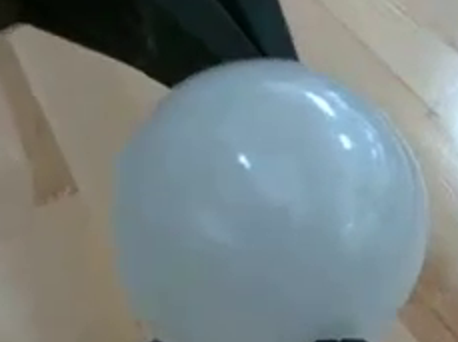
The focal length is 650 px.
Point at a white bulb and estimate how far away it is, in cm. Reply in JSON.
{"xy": [271, 207], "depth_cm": 11.0}
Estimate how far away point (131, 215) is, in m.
0.116
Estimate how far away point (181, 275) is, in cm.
11.3
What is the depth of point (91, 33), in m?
0.151
